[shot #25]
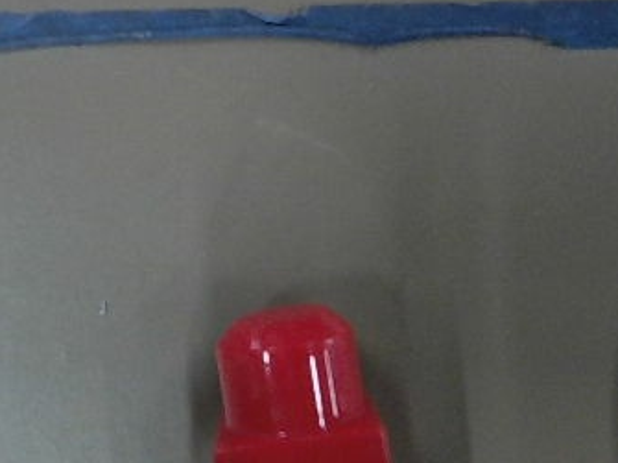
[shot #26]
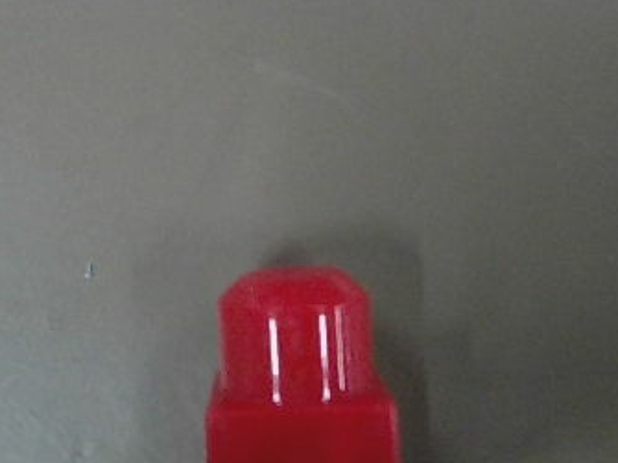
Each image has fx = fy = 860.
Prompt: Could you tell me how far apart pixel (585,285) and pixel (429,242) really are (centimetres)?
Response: About 3.1 cm.

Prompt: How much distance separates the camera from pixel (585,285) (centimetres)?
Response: About 16.9 cm.

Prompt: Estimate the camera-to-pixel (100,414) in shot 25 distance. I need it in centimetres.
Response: About 18.0 cm.

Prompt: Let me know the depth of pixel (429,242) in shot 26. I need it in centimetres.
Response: About 16.7 cm.

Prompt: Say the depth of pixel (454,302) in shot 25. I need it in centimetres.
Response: About 18.2 cm.

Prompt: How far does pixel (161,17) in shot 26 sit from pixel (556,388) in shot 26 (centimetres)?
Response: About 10.4 cm.

